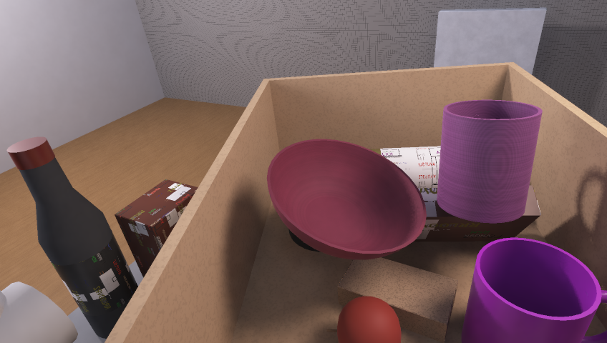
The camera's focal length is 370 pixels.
Question: Which is closer: the mug @ x=487, y=158, the bowl @ x=345, y=199?
Answer: the mug

Question: If you stretched a string from the box @ x=404, y=293 straight to the bottle @ x=75, y=238, how long would it be?
Answer: approximately 330 mm

Question: Is it the case that the point at x=555, y=232 is closer to the camera than the point at x=514, y=193?
Answer: nope

Question: How far is the box @ x=404, y=293 from where the picture was taken?
Answer: approximately 387 mm

Question: How much greater is the camera distance to the point at x=408, y=8 than to the bottle @ x=75, y=238?
Answer: approximately 2026 mm

Question: Estimate the camera's range to the point at x=439, y=195.
Answer: approximately 383 mm

Question: Distance of the point at x=321, y=249 from the lens?
Answer: approximately 326 mm

